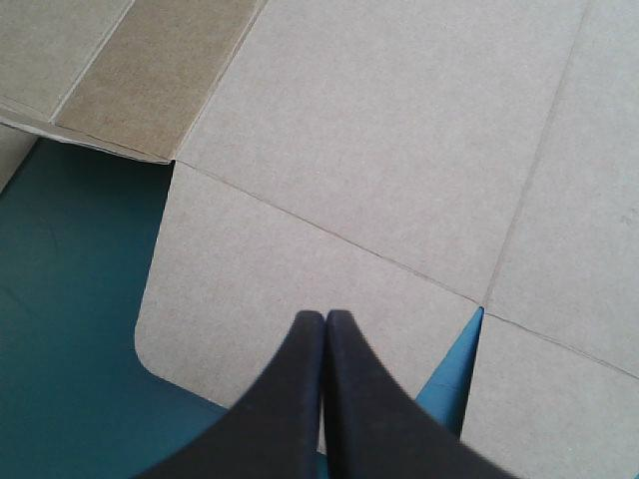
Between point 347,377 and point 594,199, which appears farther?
point 594,199

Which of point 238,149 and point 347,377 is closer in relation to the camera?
point 347,377

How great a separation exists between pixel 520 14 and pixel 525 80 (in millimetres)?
50

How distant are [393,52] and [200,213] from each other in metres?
0.16

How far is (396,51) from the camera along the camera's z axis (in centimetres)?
31.4

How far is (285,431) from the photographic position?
7.0 centimetres

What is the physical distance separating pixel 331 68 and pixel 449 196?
10.8 centimetres

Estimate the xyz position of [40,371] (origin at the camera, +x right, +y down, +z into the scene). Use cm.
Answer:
(-14.3, 8.0, 25.6)

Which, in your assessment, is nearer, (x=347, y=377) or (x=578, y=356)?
(x=347, y=377)

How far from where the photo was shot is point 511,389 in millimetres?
247

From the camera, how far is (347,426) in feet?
0.24

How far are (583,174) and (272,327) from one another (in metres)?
0.20

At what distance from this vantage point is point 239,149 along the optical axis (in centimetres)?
29.1

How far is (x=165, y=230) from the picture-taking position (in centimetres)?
27.1

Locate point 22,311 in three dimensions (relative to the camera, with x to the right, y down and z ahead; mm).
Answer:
(-158, 51, 266)

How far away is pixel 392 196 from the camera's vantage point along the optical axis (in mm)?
281

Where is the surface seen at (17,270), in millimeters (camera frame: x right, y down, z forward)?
(-166, 30, 274)

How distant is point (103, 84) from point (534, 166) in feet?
0.88

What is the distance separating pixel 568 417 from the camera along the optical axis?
0.799ft

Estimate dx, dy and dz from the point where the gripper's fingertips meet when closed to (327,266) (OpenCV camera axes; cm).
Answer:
(0.4, -0.5, 14.4)

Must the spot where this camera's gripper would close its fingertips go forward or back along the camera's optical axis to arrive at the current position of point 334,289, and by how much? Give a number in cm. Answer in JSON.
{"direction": "forward", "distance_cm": 13.9}

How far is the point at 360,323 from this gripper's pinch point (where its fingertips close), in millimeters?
138

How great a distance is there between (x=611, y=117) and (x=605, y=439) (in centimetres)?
18.1

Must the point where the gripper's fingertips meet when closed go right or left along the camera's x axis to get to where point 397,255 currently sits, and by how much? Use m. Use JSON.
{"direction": "right", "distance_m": 0.042}

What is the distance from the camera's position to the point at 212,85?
1.008 ft
